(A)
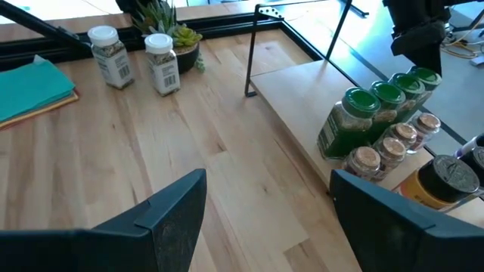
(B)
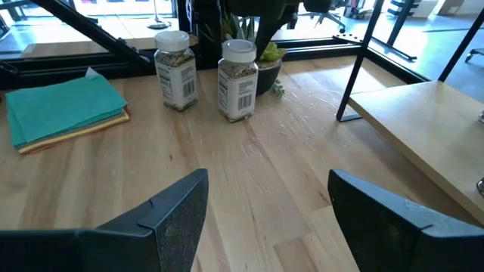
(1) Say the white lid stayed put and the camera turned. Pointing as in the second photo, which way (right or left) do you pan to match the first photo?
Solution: right
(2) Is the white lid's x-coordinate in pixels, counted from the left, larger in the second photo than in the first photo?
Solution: yes
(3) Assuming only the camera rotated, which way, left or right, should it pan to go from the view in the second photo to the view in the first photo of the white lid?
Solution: right
